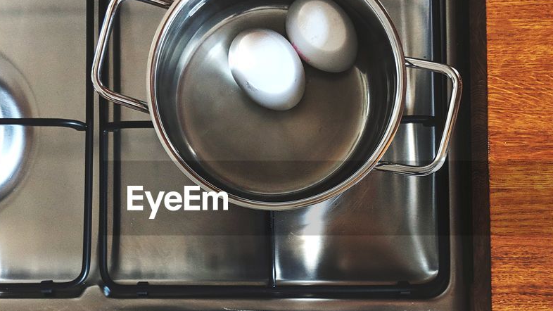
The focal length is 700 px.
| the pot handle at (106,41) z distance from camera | 44.9 centimeters |
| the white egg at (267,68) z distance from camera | 44.8 centimeters |
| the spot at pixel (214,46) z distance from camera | 47.8 centimeters |
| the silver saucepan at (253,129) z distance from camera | 46.7 centimeters |
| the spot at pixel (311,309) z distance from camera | 46.4 centimeters |
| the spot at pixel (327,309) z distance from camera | 46.5 centimeters |
